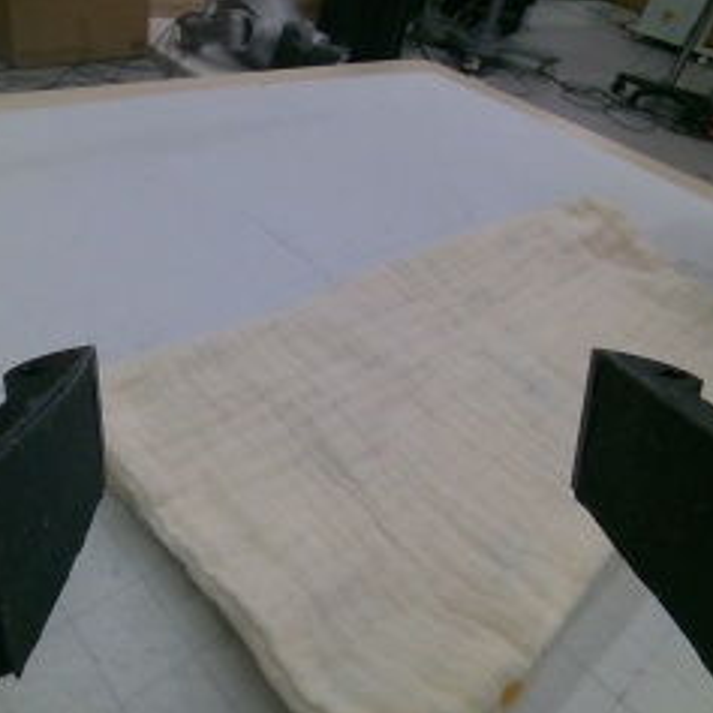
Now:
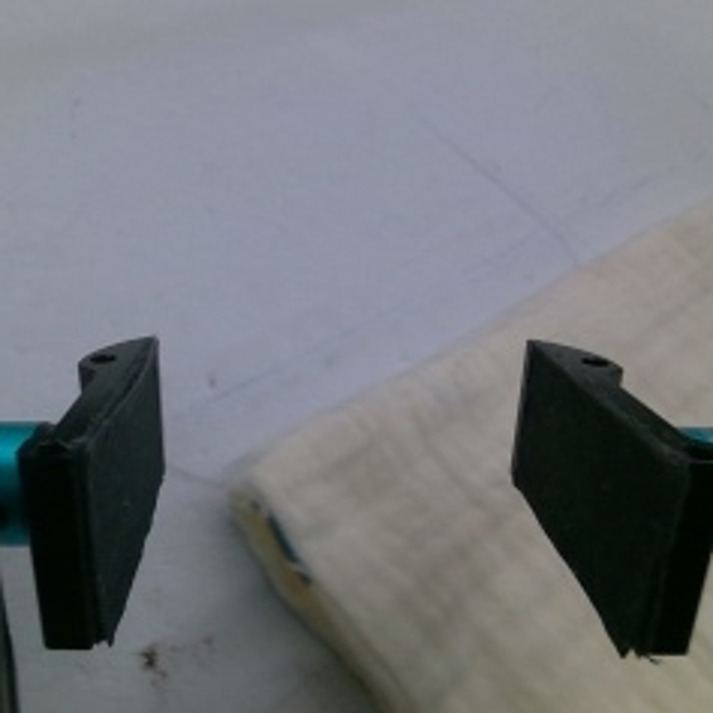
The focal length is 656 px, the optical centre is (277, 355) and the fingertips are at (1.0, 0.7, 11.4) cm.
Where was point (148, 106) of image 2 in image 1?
[36, 201]
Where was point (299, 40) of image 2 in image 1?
[151, 159]
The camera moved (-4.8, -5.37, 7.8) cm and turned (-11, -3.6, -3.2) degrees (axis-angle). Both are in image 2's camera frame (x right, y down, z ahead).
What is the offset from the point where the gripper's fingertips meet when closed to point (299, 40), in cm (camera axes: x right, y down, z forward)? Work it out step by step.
In image 1: (151, 159)
Lens distortion: small
Corrected for the turn = (151, 159) rotated by (11, 3.6, 3.2) degrees = (200, 8)
Shift in x = 200 − 299 = -99 px
Pixels from centre = 200 − 277 = -77 px
Depth = (focal length × move right − pixels from centre × move ahead) / shift = (656 × (-4.8) − (-77) × 7.8) / (-99) = (-3148.8 − (-600.6)) / (-99) = -2548.2 / (-99) = 25.7 cm
Right of the camera = (x − centre x) × depth / focal length = (299 − 277) × 25.7 / 656 = 0.9 cm
Down from the camera = (y − centre y) × depth / focal length = (40 − 355) × 25.7 / 656 = -12.3 cm
Offset = (right, down, depth) − fingertips = (0.9, -12.3, 25.7) − (1.0, 0.7, 11.4) = (-0.1, -13.0, 14.3) cm
Between the fingers? no
